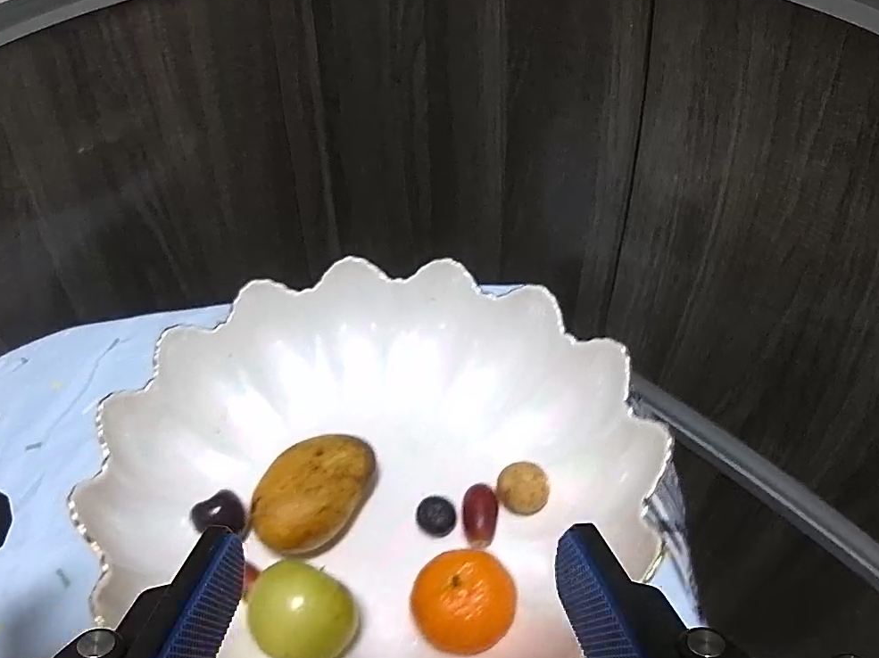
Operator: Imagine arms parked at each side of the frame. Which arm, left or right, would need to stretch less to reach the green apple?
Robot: left
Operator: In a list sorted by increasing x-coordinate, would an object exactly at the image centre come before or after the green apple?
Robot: after
